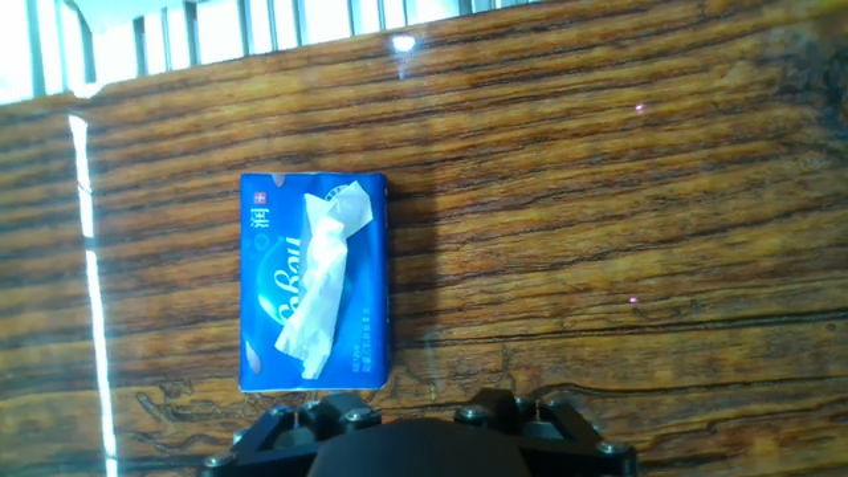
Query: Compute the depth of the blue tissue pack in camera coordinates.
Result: 382 millimetres
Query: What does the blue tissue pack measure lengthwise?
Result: 139 millimetres
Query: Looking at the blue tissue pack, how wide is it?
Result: 93 millimetres
